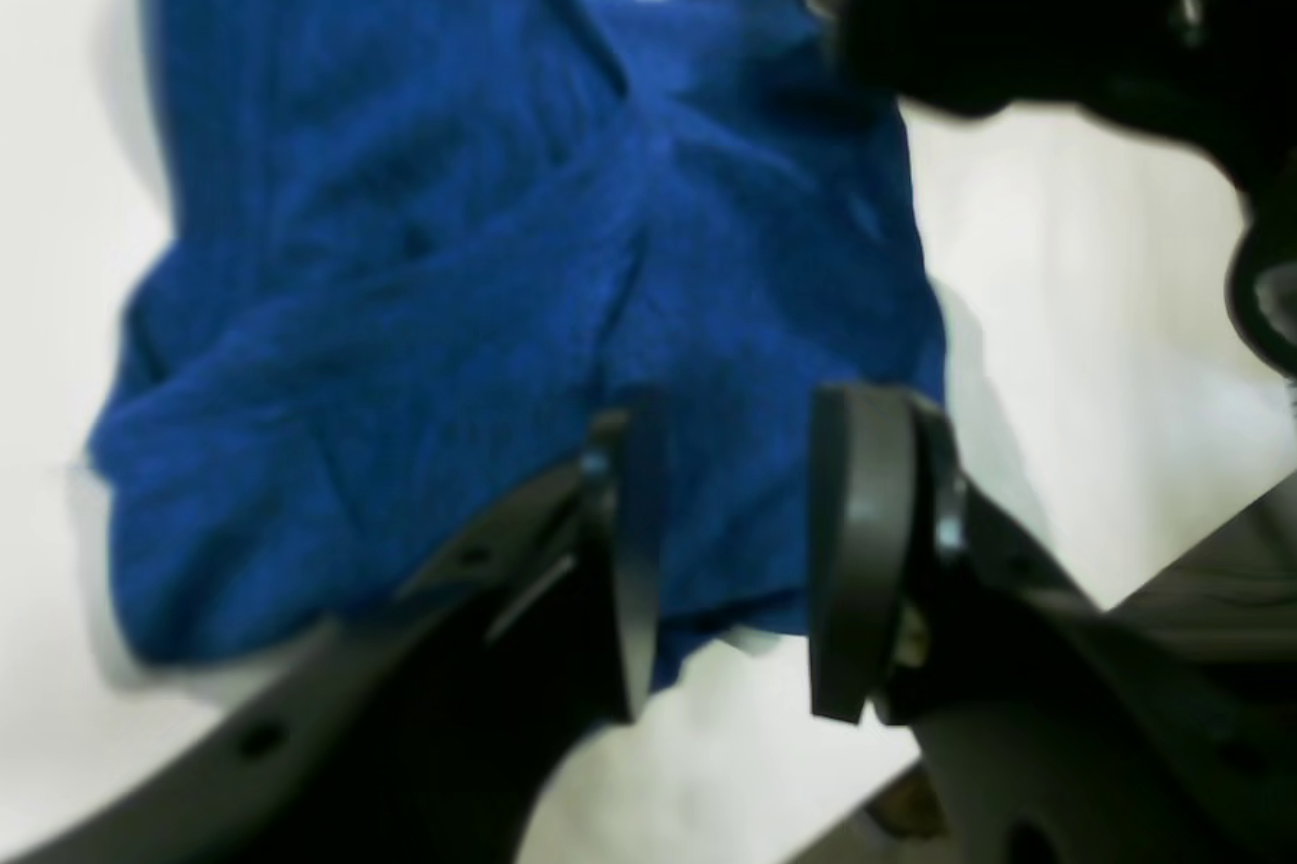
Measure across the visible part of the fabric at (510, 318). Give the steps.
Physical size ≈ 23.4 cm
Endpoints: (133, 302), (942, 337)
Size in the image = √((942 - 133)² + (337 - 302)²) = 810 px
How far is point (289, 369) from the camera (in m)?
0.163
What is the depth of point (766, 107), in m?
0.251
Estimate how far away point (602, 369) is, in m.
0.207
